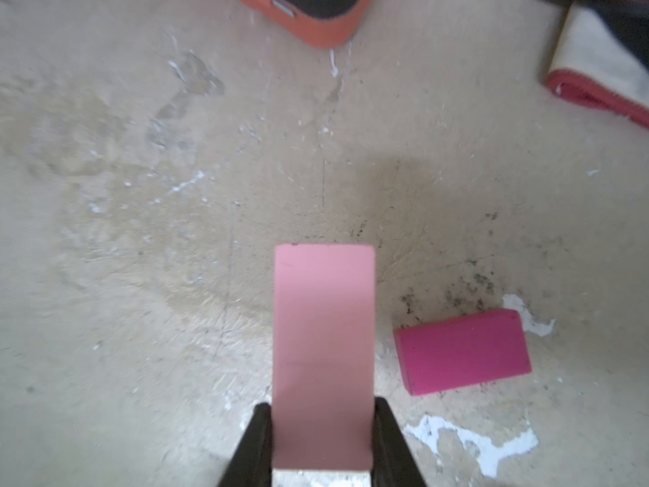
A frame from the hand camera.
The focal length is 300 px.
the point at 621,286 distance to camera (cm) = 16.8
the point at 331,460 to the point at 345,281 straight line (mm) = 47
